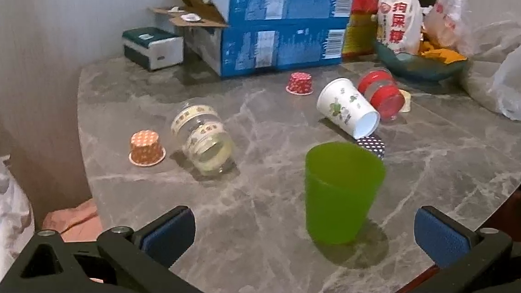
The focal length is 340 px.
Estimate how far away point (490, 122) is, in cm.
62.8
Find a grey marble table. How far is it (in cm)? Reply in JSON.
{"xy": [258, 217], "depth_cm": 34.5}
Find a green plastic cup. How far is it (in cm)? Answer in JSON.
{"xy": [341, 191], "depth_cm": 27.7}
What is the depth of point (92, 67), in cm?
64.9
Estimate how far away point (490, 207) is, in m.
0.394
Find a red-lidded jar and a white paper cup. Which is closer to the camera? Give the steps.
Red-lidded jar: at (381, 88), depth ≈ 55.7 cm
White paper cup: at (347, 108), depth ≈ 48.8 cm
Depths: 48.8 < 55.7
Closer: white paper cup
